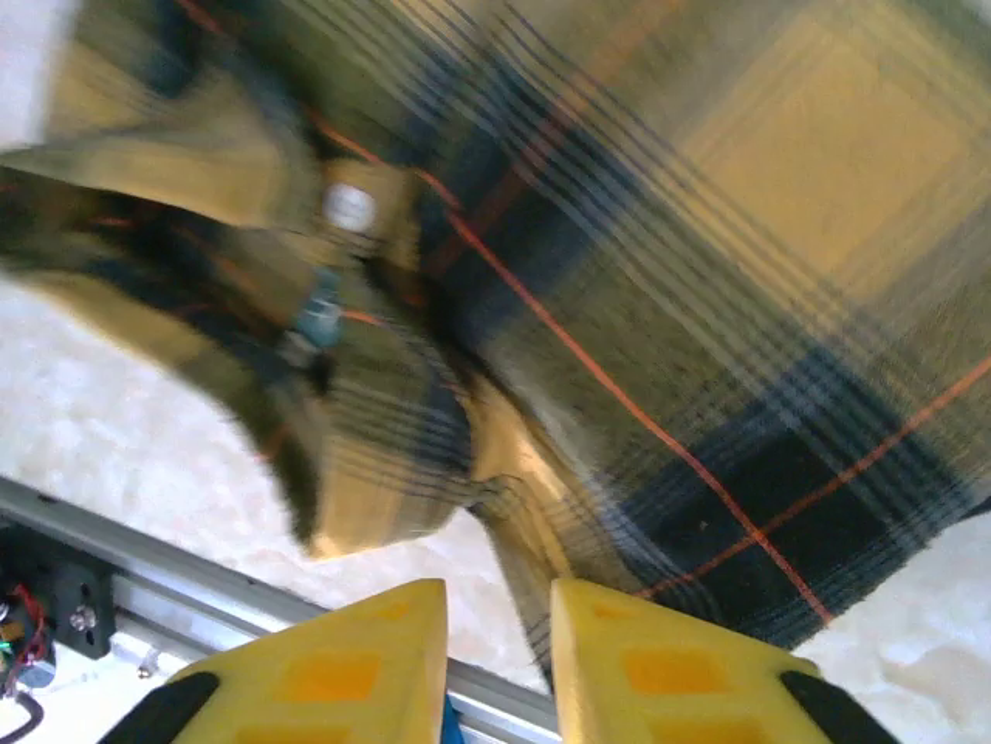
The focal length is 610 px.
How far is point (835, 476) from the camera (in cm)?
13.2
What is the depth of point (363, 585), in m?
0.293
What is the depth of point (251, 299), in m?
0.208
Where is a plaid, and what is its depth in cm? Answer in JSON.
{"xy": [661, 287], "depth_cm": 14.4}
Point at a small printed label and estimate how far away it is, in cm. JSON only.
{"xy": [349, 208], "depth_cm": 17.0}
